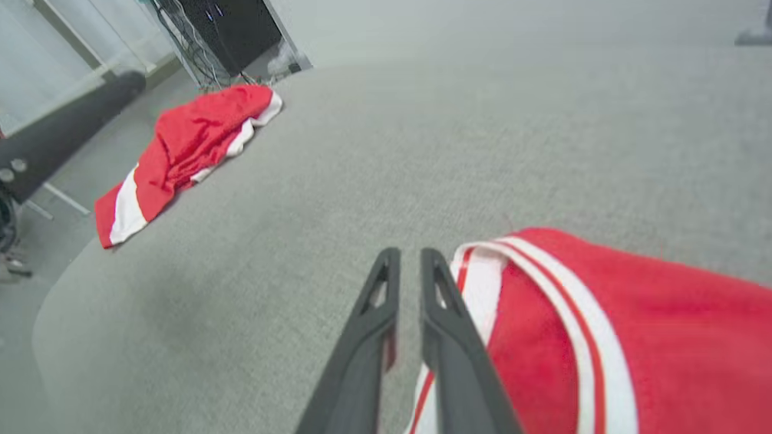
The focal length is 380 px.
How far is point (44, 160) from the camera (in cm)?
15.8
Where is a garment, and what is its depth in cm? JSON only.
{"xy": [205, 129], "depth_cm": 44.0}
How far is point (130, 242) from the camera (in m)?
0.378
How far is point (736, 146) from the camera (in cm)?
19.0
